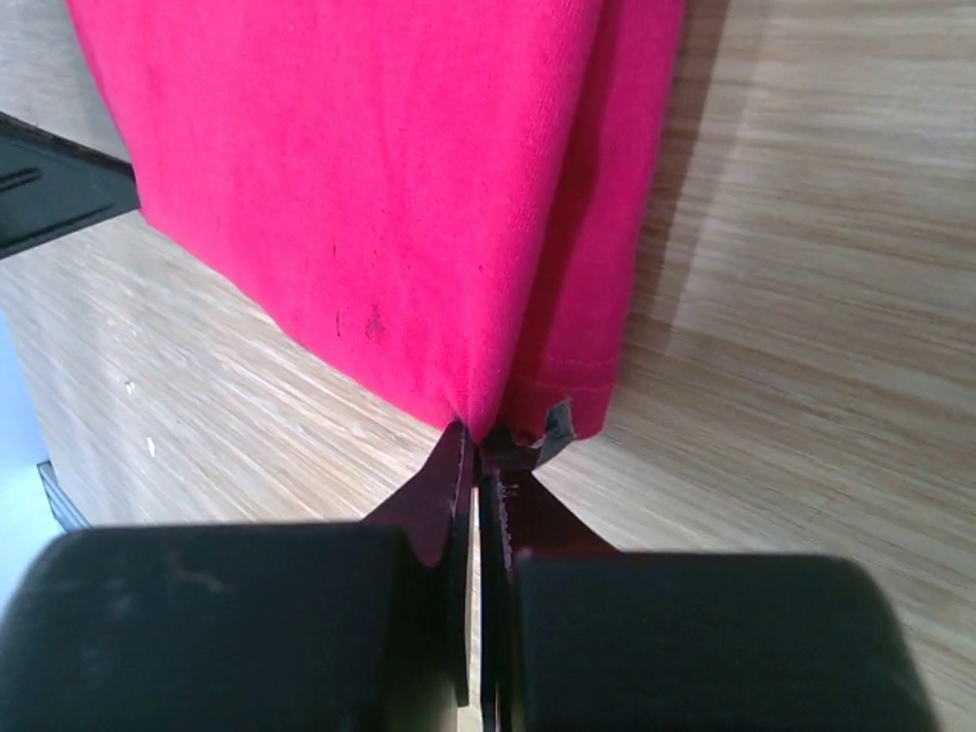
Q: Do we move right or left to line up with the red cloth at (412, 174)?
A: Left.
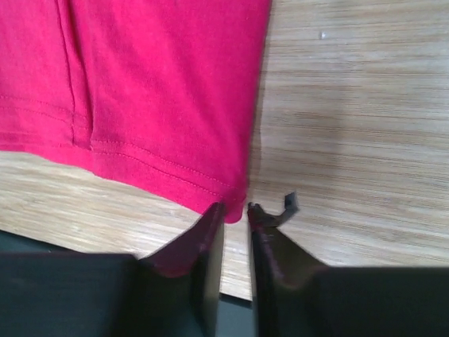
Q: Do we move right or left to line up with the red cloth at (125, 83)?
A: Left.
